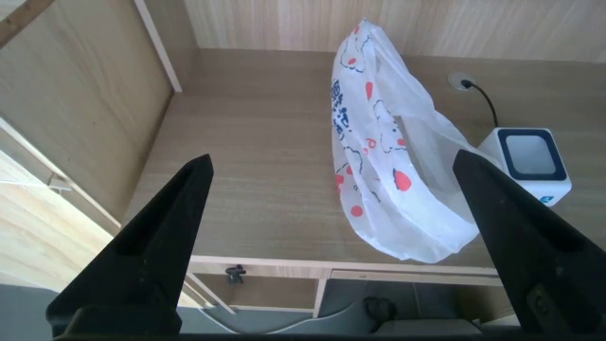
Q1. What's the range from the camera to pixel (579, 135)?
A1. It's 566 mm away.

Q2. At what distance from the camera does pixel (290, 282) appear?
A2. It's about 987 mm away.

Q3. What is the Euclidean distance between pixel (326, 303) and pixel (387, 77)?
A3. That's roughly 786 mm.

